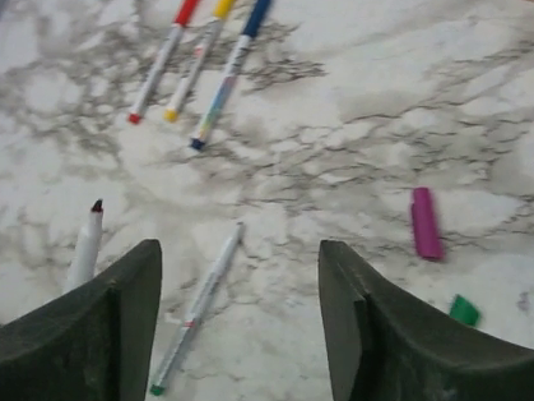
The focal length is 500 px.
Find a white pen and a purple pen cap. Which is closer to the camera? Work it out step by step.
White pen: at (175, 354), depth ≈ 34.2 cm
Purple pen cap: at (423, 222), depth ≈ 28.0 cm
Comparison: 28.0 < 34.2
Answer: purple pen cap
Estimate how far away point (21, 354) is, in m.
0.068
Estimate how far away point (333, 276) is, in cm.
11.5
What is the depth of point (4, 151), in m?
0.563
